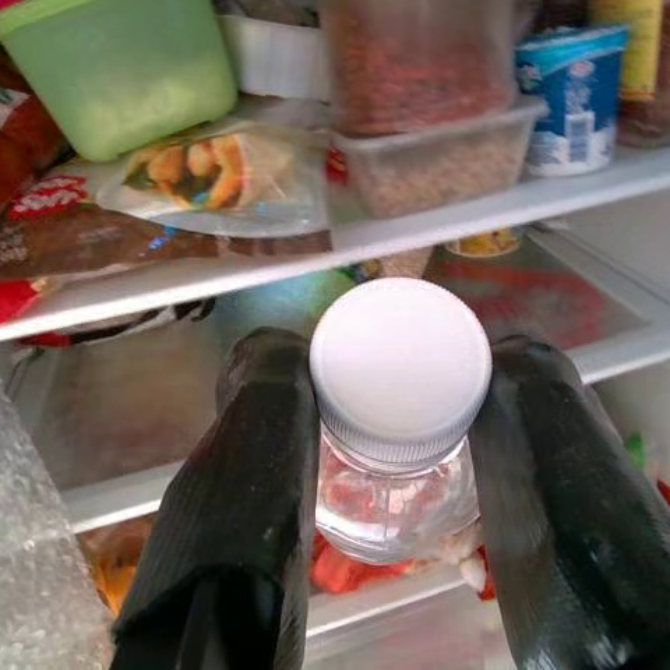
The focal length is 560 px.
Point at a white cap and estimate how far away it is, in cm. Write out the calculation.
Pixel: (399, 349)
Edge pixels: (400, 279), (400, 469)
Size in pixels = 469 − 279 = 190 px
Actual size ≈ 3.0 cm
Depth = focal length × actual size / size in pixels = 560 × 3.0 / 190 = 8.8 cm
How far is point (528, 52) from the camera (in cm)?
32.6
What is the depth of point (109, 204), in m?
0.287
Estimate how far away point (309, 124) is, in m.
0.341
